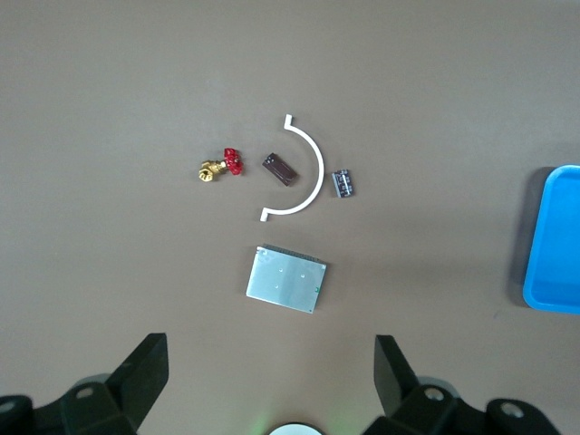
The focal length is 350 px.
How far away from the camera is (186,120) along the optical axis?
65.5 cm

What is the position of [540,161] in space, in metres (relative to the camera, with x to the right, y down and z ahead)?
(0.446, -0.107, 0.626)

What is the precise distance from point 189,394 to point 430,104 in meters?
0.75

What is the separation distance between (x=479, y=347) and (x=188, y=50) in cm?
79.1

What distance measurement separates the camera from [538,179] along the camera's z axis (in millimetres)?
631

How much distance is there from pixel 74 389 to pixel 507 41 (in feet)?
2.47

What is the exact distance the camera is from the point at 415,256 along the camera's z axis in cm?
66.6

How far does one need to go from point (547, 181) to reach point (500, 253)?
5.83 inches

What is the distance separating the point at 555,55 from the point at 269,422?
2.887 ft

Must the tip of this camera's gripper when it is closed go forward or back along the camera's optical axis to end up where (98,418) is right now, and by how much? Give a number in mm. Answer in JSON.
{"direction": "back", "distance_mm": 73}

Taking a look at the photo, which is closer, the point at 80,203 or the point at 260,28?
the point at 260,28

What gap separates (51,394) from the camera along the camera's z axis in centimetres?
75.8

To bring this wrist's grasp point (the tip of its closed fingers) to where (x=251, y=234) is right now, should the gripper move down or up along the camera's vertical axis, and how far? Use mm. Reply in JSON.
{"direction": "up", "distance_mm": 37}

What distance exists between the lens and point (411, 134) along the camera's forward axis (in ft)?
2.08

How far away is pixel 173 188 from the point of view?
0.68 meters

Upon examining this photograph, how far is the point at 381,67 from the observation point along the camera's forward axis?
2.034ft

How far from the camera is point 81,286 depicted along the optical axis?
0.72m

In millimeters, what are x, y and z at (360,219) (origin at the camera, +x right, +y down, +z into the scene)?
(127, -3, 663)

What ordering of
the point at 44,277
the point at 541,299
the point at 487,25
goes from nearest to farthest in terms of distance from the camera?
the point at 487,25 < the point at 541,299 < the point at 44,277

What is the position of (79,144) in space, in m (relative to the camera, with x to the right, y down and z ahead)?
(-0.413, -0.149, 0.674)

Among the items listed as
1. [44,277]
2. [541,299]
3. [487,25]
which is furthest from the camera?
[44,277]

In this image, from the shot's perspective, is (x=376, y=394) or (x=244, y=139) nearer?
(x=244, y=139)

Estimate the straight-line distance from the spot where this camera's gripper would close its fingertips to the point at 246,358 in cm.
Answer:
60.2

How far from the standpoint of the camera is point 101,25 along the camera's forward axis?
0.64 metres

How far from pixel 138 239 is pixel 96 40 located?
0.38 meters

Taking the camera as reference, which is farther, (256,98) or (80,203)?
(80,203)

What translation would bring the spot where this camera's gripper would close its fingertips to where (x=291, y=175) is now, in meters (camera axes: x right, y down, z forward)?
(0.008, -0.145, 0.473)
